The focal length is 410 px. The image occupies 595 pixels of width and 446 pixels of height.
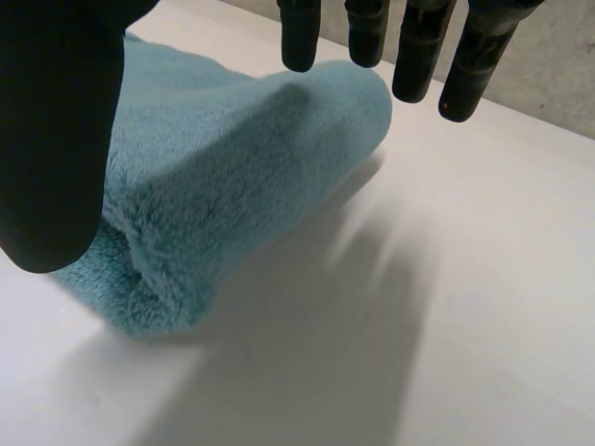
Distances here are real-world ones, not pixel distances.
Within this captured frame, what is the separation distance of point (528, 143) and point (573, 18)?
0.560 ft

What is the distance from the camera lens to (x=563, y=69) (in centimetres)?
56.3

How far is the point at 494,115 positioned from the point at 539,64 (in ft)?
0.299

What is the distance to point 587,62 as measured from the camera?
54.9 cm

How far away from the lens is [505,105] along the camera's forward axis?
60.9cm

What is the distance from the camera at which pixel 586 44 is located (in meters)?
0.541

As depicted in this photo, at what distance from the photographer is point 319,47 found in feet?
2.102

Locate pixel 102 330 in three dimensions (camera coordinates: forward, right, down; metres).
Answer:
(0.263, -0.126, 0.070)

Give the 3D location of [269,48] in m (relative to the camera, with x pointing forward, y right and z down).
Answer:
(0.617, -0.043, -0.266)

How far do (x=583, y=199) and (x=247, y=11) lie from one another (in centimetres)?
58.1

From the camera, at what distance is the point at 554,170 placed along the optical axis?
0.506 m

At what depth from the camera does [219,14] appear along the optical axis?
2.178 ft

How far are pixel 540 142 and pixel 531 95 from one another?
87mm

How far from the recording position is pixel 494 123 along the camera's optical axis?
56.1 cm

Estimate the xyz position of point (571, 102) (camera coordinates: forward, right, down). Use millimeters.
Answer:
(576, 382, -168)

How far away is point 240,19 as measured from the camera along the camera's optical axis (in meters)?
0.666
